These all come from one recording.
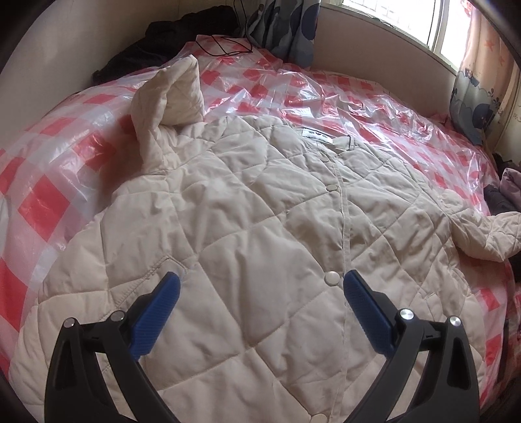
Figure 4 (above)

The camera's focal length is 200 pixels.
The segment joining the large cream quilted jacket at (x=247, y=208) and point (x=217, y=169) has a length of 8.3 centimeters.
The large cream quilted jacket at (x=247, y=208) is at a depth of 21.2 centimeters.
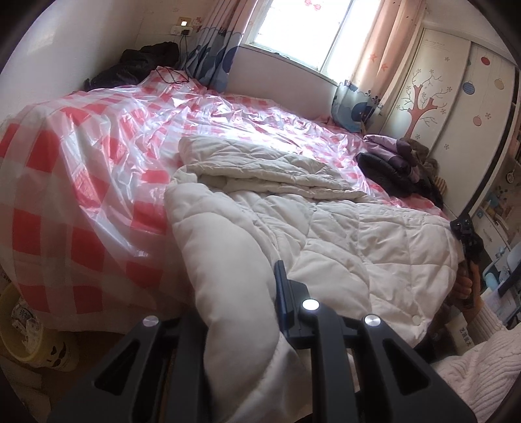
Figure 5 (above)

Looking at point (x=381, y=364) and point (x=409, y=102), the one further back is point (x=409, y=102).
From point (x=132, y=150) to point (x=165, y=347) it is 38.5 centimeters.
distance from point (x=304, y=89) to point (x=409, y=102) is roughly 115.1 centimeters
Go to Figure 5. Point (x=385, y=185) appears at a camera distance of 81.0 centimeters.
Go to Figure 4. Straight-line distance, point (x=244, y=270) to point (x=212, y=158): 17.4 centimeters.
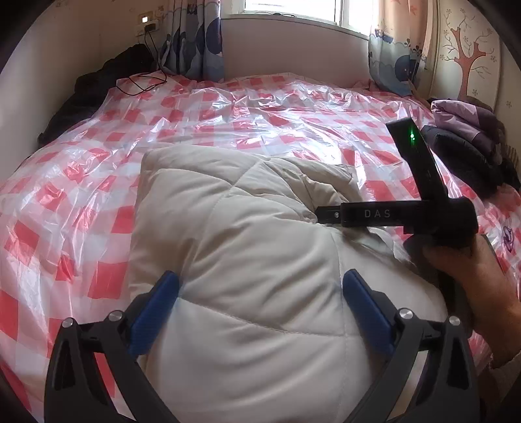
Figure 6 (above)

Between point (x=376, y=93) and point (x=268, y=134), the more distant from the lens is point (x=376, y=93).
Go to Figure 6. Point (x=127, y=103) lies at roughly 50.3 centimeters from the camera.
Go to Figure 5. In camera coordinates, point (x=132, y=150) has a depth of 32.2 centimeters.
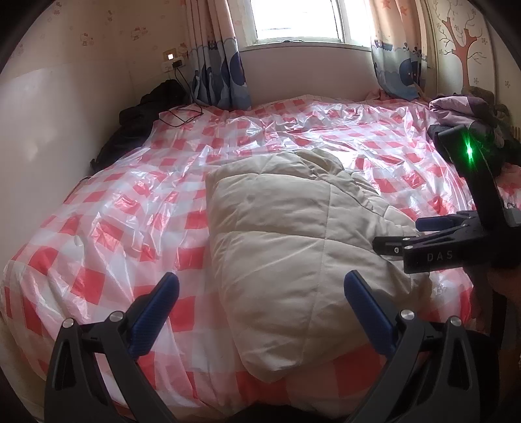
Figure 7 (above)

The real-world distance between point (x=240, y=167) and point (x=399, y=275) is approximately 25.0 centimeters.
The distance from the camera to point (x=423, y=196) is 35.8 centimeters.
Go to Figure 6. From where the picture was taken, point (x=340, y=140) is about 45.3 centimeters away.
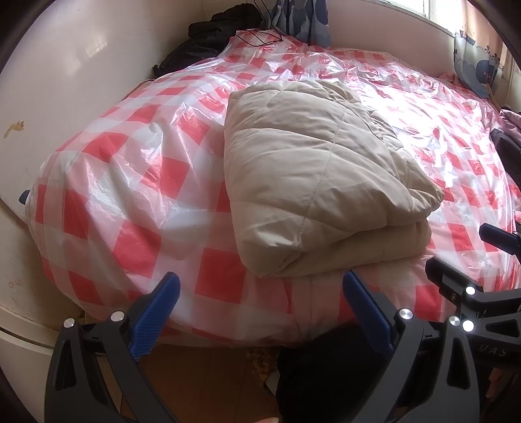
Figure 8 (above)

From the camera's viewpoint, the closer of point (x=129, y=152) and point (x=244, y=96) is point (x=129, y=152).
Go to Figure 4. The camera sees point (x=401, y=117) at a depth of 54.4 centimeters.
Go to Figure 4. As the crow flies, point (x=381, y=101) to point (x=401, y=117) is 10.1 centimeters.
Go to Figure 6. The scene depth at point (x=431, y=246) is 13.7 centimeters.
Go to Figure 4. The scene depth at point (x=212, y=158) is 27.1 centimeters.
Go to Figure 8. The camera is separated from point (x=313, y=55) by 61.5 centimeters.
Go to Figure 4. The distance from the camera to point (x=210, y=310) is 14.3 centimeters.
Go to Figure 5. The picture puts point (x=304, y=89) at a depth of 131.6 centimeters.
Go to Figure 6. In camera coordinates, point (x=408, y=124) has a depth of 13.4 centimeters.
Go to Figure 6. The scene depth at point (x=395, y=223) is 14.0 centimeters.
